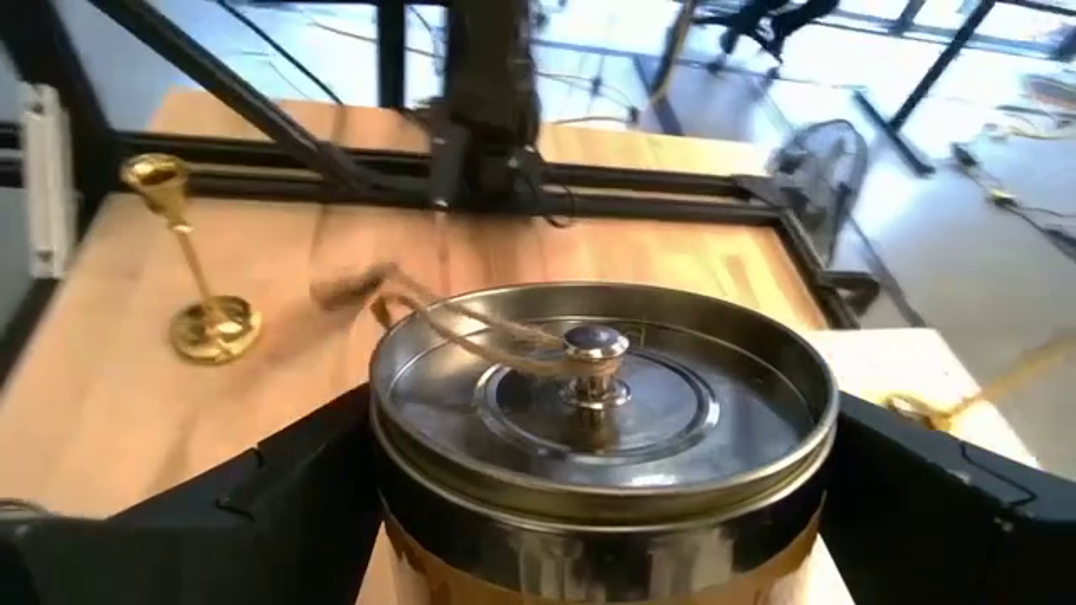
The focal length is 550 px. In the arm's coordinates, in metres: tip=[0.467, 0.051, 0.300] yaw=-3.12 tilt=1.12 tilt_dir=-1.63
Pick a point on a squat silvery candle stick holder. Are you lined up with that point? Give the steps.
Squat silvery candle stick holder: at (597, 420)
Going straight down, the gripper lands at: (601, 394)
Error right in the picture ≈ -0.005 m
Error up in the picture ≈ -0.017 m
Picture right, in the arm's axes = (cos(yaw), sin(yaw)) = (cos(-3.12), sin(-3.12)) = (-1.000, -0.022)
Picture up, in the arm's axes = (-sin(yaw), cos(yaw)) = (0.022, -1.000)
Move = error right × picture right + error up × picture up = -0.005 × (-1.000, -0.022) + (-0.017) × (0.022, -1.000) = (0.005, 0.017) m
Target = tip + move = (0.467, 0.051) + (0.005, 0.017) = (0.472, 0.068) m
Distance to move = √(0.005² + 0.017²) = 0.018 m
Lined up (within 0.02 m)? 0.018 < 0.02, so yes
